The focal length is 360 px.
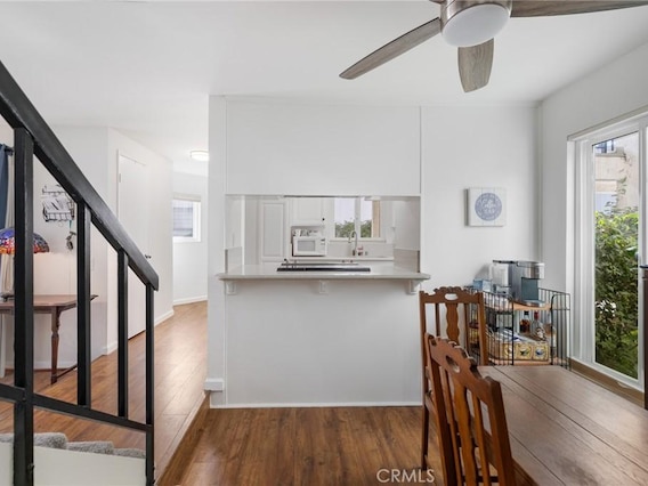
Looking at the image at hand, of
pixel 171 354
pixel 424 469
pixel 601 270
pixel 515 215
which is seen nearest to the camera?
pixel 424 469

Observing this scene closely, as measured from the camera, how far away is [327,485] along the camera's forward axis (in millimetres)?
1993

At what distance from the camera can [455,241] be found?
300cm

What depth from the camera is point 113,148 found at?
3703 millimetres

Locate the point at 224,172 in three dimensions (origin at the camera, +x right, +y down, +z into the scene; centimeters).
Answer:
(-79, -56, 282)

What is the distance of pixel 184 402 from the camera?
8.87ft

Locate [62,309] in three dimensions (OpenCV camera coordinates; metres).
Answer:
(-2.28, 0.58, 3.07)

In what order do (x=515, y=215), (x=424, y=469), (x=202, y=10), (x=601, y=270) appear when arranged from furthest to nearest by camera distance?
(x=515, y=215), (x=601, y=270), (x=424, y=469), (x=202, y=10)

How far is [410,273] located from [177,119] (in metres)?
2.56

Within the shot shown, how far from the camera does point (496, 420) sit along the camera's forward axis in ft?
2.78

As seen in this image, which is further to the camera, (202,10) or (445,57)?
(445,57)

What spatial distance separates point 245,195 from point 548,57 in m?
2.25

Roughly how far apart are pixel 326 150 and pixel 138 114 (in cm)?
180

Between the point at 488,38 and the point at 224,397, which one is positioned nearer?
the point at 488,38

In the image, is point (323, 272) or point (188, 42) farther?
point (323, 272)

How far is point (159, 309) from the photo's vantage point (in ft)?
16.8

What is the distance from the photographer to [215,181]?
281cm

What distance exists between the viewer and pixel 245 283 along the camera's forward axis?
2.84 metres

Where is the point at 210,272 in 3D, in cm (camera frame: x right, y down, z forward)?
(-91, 23, 282)

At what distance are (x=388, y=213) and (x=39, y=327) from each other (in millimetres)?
3802

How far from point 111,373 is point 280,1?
10.8 ft

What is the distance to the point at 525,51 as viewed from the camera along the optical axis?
2.17 meters

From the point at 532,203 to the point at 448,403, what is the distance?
8.13 feet
